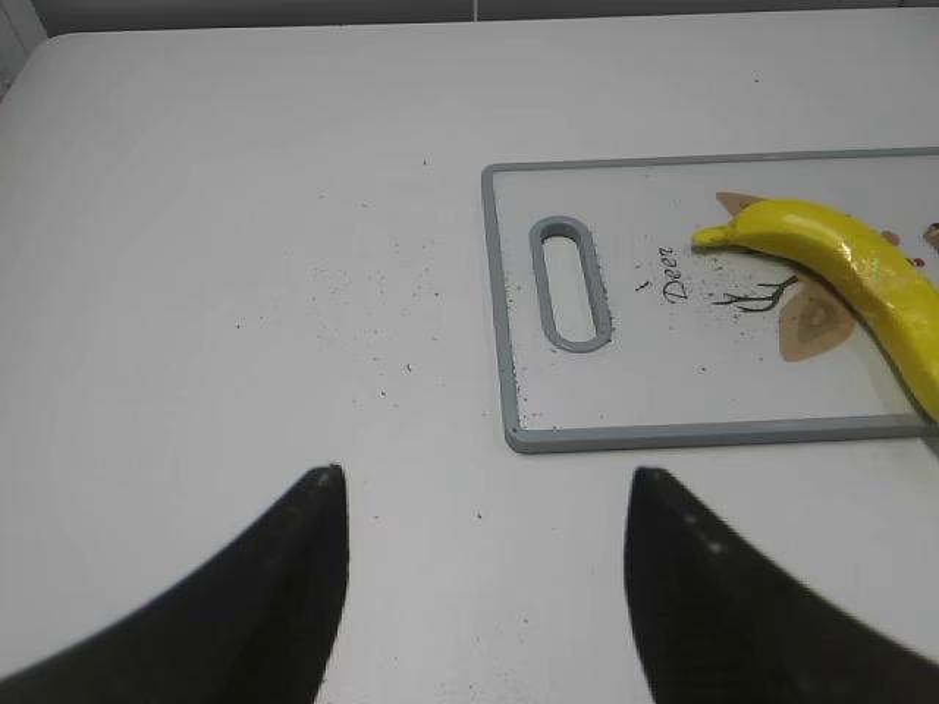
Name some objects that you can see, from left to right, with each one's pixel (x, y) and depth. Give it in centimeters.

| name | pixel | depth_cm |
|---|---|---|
| white cutting board | [674, 355] | 40.8 |
| yellow banana | [901, 305] | 39.3 |

